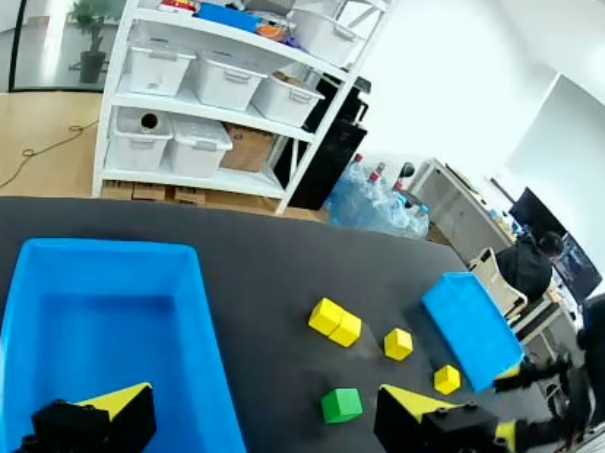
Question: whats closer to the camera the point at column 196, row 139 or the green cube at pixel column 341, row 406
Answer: the green cube at pixel column 341, row 406

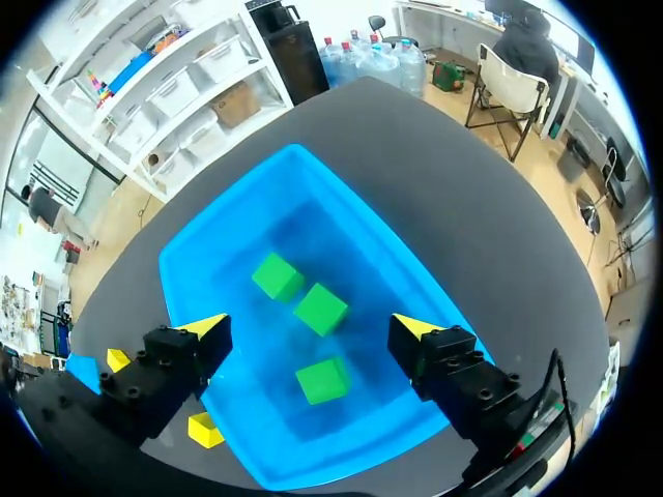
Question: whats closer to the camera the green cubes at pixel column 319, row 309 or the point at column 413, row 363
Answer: the point at column 413, row 363

